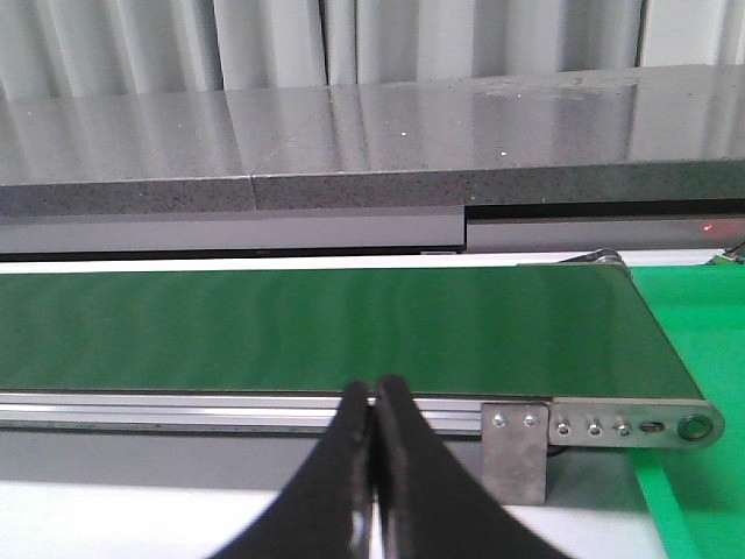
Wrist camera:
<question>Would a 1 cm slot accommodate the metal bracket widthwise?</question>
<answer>no</answer>
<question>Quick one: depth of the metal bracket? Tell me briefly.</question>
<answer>Roughly 28.8 cm.</answer>
